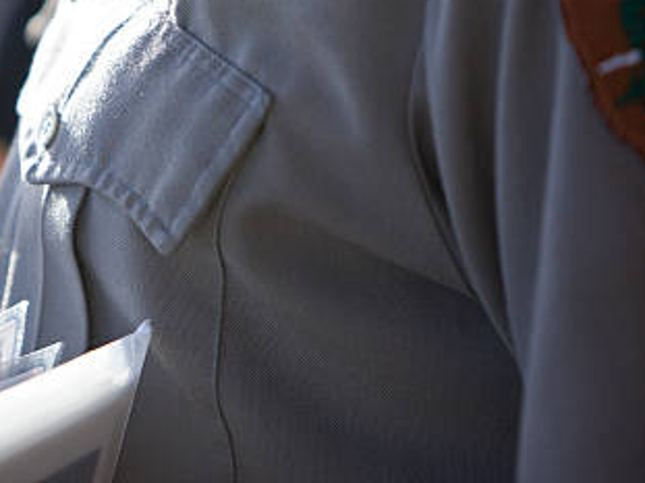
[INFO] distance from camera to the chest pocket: 673 millimeters
